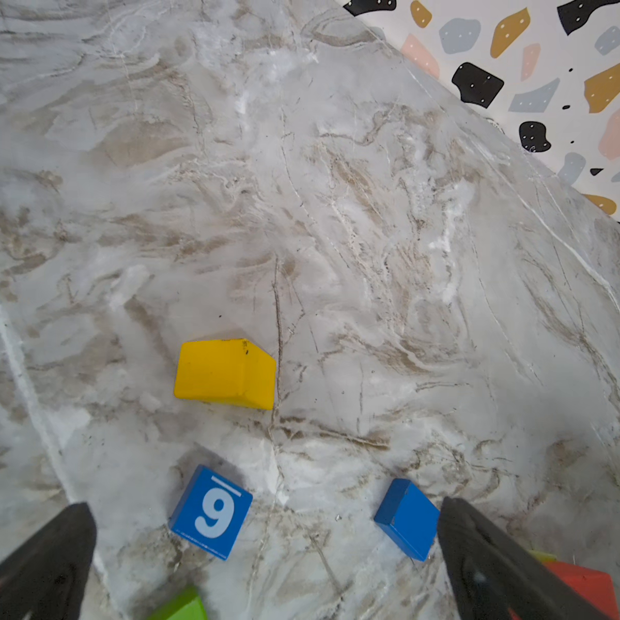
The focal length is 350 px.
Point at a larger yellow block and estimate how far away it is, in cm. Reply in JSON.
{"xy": [225, 373], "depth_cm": 18.0}
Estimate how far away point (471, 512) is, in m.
0.08
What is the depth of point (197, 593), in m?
0.16
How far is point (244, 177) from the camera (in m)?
0.25
